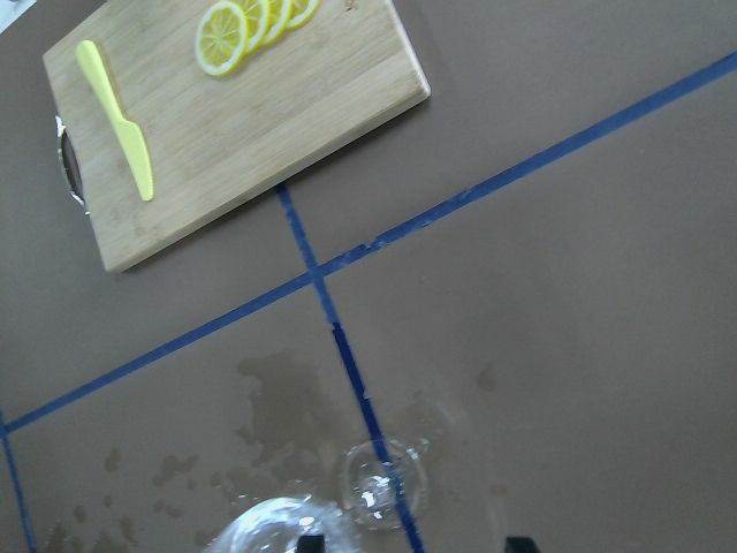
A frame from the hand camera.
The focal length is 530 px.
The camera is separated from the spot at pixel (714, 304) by 33.1 centimeters.
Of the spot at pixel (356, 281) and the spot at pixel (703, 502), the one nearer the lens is the spot at pixel (703, 502).
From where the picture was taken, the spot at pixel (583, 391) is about 35.7 centimeters away.
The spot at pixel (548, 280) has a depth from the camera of 36.7 centimeters.
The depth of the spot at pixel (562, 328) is 36.3 centimeters.
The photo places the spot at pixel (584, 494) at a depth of 35.5 centimeters.
